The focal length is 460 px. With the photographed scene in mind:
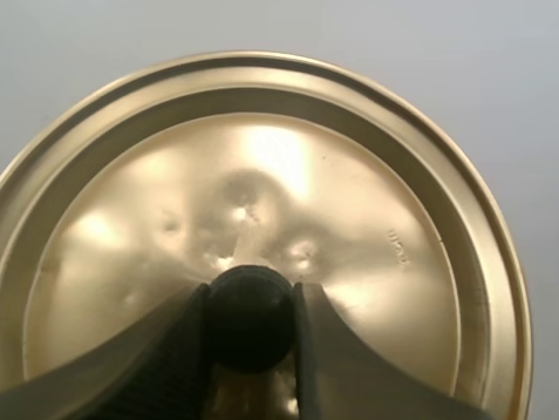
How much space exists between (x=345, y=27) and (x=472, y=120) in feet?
0.493

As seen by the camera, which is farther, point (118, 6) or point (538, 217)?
point (538, 217)

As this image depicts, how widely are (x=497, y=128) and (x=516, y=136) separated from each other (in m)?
0.021

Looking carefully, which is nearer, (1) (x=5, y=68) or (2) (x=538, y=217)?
(1) (x=5, y=68)

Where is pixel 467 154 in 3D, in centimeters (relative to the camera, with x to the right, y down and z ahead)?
(17.9, -5.3, 42.4)

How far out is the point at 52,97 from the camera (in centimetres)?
39.7

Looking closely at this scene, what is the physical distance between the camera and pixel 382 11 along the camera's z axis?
16.21 inches

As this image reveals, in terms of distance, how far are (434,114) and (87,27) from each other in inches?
12.69

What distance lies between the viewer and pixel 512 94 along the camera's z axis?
42.6 centimetres

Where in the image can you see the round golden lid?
(271, 167)

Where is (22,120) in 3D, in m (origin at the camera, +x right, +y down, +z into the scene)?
(-0.220, -0.077, 0.397)

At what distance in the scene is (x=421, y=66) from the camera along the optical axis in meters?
0.417

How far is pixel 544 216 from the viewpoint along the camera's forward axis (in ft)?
1.436

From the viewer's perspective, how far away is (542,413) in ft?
1.481

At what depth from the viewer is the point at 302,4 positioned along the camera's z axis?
407 mm

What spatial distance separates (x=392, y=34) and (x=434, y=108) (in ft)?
0.262

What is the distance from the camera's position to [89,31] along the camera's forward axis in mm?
397
